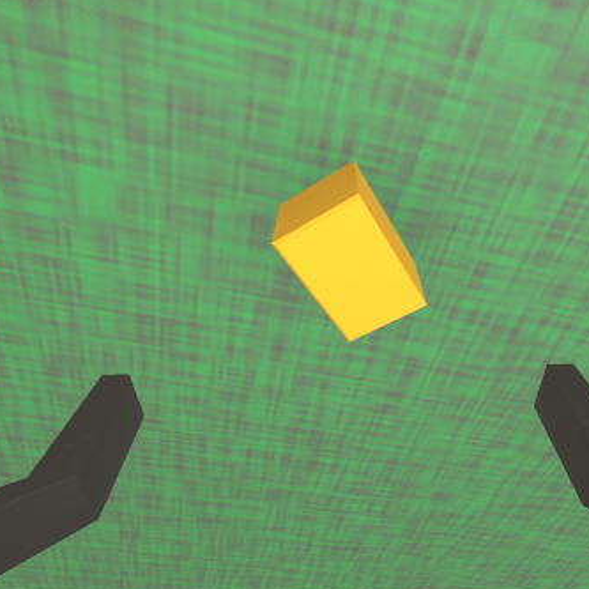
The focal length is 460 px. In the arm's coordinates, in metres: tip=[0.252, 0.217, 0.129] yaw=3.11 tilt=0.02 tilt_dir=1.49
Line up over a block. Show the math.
Block: pixel (349, 253)
Where the gripper would land: (337, 267)
Gap right in the picture ≈ 0.004 m
Gap up in the picture ≈ 0.004 m
Picture right, in the arm's axes = (cos(yaw), sin(yaw)) = (cos(3.11), sin(3.11)) = (-1.000, 0.032)
Picture up, in the arm's axes = (-sin(yaw), cos(yaw)) = (-0.032, -1.000)
Move = gap right * picture right + gap up * picture up = 0.004 * (-1.000, 0.032) + 0.004 * (-0.032, -1.000) = (-0.004, -0.004) m
Goal = tip + move = (0.252, 0.217) + (-0.004, -0.004) = (0.248, 0.213) m
Distance to move = sqrt((-0.004)^2 + (-0.004)^2) = 0.006 m
Lined up before the move (within 0.02 m)? 0.006 < 0.02, so yes
